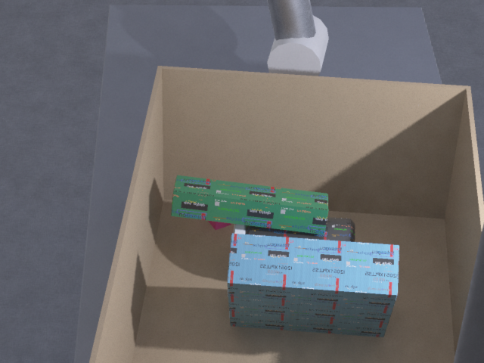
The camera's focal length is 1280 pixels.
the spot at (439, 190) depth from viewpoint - 1.73 m
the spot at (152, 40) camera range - 2.10 m
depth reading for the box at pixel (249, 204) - 1.58 m
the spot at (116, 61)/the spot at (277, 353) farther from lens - the spot at (116, 61)
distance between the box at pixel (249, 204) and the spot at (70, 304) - 1.24 m
